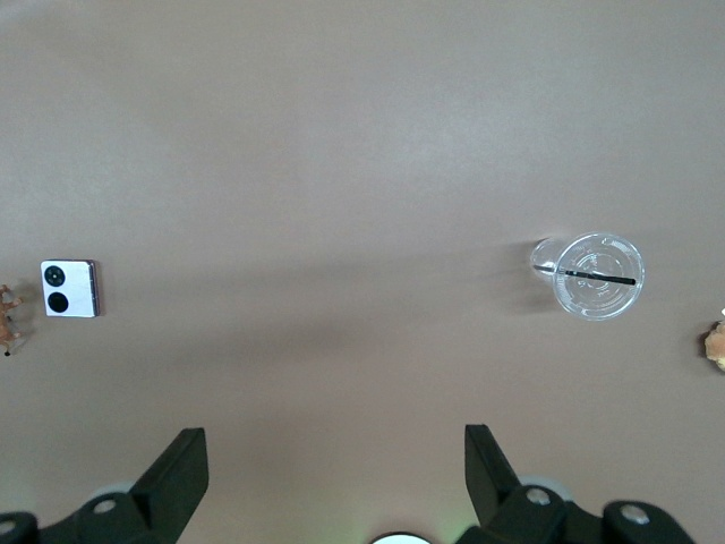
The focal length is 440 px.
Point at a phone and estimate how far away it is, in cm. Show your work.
Position in the image: (71, 287)
Edge pixels: (70, 260), (70, 316)
Span in the image = 316 − 260 = 56 px
Real span ≈ 8.7 cm
Distance = focal length × real span / span in the image = 440 × 8.7 / 56 = 68.4 cm
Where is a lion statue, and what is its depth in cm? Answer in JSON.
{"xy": [3, 320], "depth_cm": 65.8}
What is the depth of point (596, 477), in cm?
67.1
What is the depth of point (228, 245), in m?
0.641
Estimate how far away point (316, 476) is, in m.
0.700
